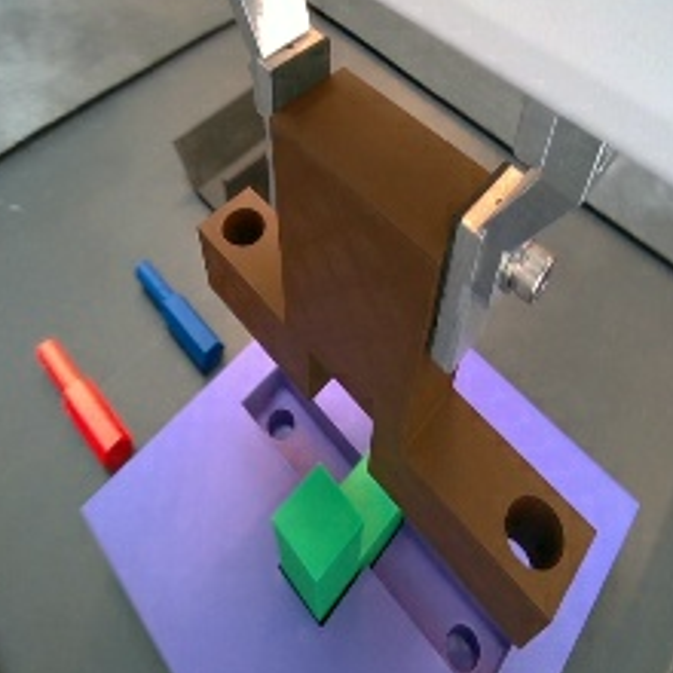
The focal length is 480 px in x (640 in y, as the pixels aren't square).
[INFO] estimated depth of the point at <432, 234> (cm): 11.9
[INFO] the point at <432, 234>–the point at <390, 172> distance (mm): 20
